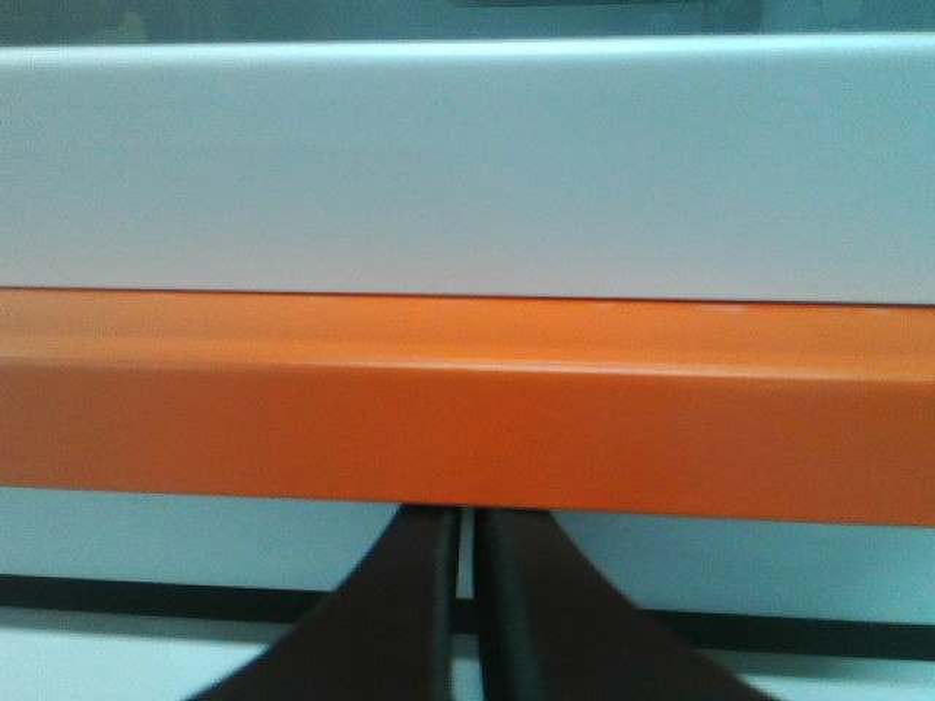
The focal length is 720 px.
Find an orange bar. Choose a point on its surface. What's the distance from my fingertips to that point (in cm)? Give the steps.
Where the fingertips would meet: at (474, 508), depth ≈ 12.0 cm
Orange bar: at (658, 408), depth ≈ 8.7 cm
Ahead = object depth − fingertip depth = 8.7 − 12.0 = -3.3 cm
Right of the fingertips ≈ 2.2 cm
Down from the fingertips ≈ -2.1 cm
Distance = √(ahead² + right² + down²) = √((-3.3)² + 2.2² + (-2.1)²) = 4.5 cm
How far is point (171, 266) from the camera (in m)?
0.112
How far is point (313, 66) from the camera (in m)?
0.097
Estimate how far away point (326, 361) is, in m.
0.092
